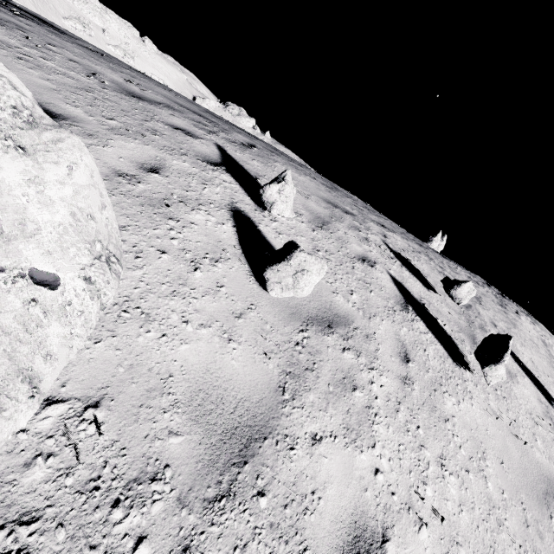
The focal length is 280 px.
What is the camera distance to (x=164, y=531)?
148 centimetres

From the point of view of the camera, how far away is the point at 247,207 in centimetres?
407

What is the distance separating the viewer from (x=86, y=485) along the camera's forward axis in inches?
56.3

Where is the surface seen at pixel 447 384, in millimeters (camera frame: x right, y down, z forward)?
(2487, 1576, 4051)

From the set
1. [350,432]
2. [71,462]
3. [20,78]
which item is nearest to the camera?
[71,462]

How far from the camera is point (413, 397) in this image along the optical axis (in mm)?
3406

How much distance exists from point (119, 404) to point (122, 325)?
0.56 m

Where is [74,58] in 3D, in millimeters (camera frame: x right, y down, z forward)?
(-3561, -3834, 4859)

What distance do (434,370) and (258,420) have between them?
314 cm

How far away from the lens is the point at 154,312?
2.23 m

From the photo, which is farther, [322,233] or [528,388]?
[528,388]

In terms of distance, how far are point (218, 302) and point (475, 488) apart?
3491 millimetres

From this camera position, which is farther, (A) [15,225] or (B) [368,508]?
(B) [368,508]

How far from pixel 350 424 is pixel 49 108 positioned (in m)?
4.66

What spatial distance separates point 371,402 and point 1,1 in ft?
32.9

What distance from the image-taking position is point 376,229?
7270mm

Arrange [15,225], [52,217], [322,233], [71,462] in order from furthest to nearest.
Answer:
[322,233] > [52,217] > [15,225] > [71,462]

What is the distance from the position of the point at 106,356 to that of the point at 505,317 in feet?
40.6

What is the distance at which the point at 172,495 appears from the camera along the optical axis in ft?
5.22

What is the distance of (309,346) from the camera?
2941 millimetres

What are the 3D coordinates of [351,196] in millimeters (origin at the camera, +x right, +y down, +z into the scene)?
(3151, -3406, 11656)

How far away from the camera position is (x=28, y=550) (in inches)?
47.8

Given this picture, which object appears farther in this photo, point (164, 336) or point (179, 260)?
point (179, 260)
